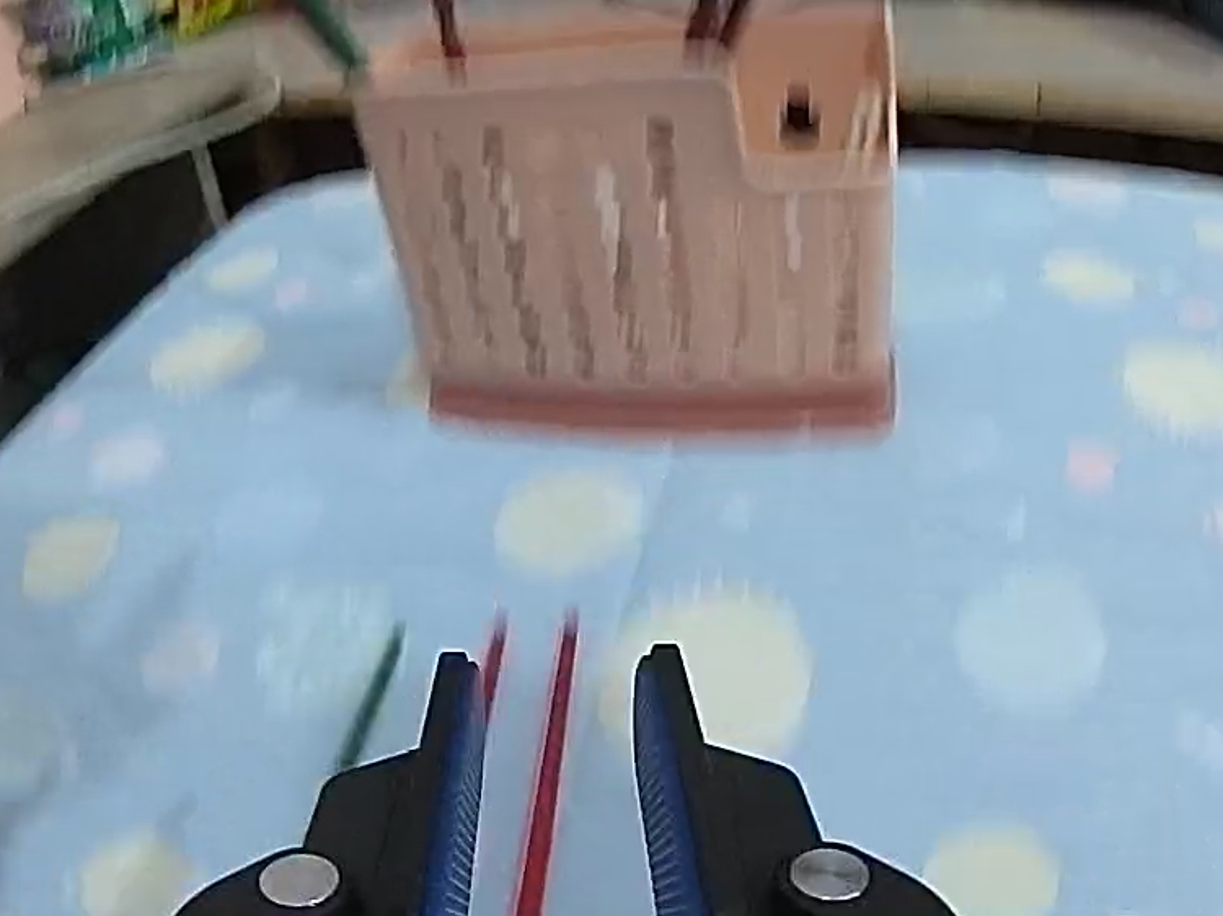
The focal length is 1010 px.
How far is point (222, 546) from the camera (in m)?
0.372
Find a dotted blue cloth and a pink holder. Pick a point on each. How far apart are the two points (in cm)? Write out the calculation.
Dotted blue cloth: pixel (1116, 483), depth ≈ 31.8 cm
Pink holder: pixel (643, 222), depth ≈ 33.0 cm
Gap in the image plane ≈ 19.0 cm
Depth gap = 33.0 − 31.8 = 1.2 cm
Straight-line distance = √(gap in the image plane² + depth gap²) = √(19.0² + 1.2²) = 19.0 cm
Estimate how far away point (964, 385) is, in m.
0.376
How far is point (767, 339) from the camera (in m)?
0.350
